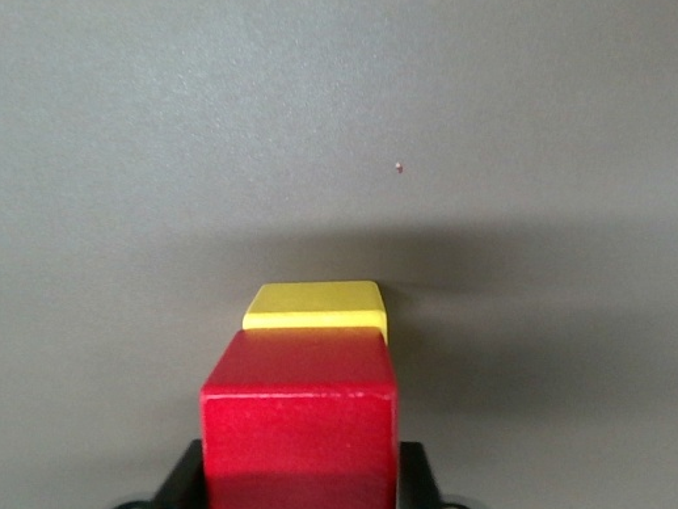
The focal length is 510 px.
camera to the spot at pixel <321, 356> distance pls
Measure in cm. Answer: 14.4cm.
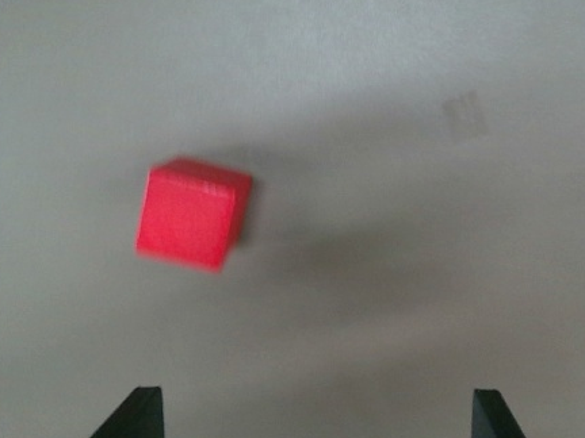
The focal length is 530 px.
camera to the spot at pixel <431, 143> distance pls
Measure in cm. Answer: 32.2cm.
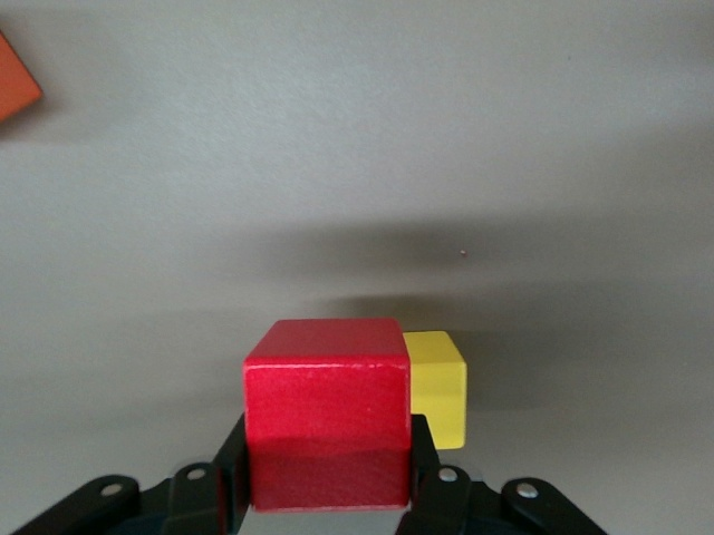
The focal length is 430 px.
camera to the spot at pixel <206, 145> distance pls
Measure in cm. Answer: 22.9cm.
